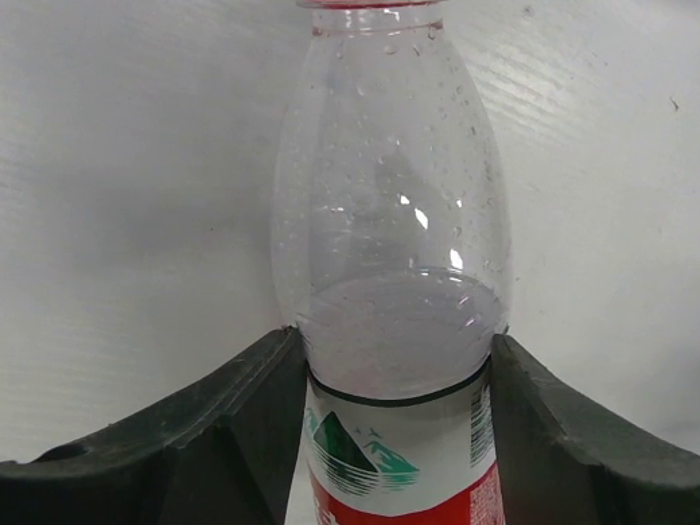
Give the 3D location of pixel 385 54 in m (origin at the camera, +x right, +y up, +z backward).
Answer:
(0.008, 0.043, -0.122)

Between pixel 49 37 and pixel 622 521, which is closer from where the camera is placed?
pixel 622 521

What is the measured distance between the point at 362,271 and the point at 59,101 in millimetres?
100

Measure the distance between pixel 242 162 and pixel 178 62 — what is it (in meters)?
0.034

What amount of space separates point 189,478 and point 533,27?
0.191 meters

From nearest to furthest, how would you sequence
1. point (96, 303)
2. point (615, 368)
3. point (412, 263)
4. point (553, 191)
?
point (412, 263) < point (96, 303) < point (553, 191) < point (615, 368)

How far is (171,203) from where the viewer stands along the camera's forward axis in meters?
0.188

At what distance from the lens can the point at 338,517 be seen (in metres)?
0.155

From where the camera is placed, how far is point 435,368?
0.126 m

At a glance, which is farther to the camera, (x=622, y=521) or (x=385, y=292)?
(x=385, y=292)

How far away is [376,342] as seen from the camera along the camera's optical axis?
0.126 m

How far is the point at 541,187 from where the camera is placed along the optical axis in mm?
235

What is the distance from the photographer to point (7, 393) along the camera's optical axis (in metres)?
0.196

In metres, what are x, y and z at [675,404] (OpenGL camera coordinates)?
(0.203, -0.089, -0.341)

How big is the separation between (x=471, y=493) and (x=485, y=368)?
0.122ft

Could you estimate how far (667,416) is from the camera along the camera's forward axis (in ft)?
1.123

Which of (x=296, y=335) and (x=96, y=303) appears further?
(x=96, y=303)

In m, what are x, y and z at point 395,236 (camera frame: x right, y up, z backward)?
(0.010, 0.006, -0.125)

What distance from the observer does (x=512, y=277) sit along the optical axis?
0.250 meters

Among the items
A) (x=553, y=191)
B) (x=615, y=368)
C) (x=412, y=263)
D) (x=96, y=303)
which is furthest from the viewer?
(x=615, y=368)

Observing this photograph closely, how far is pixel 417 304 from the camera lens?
0.125 m

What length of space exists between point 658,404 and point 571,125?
0.202 m

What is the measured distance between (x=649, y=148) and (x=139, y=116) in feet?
0.674
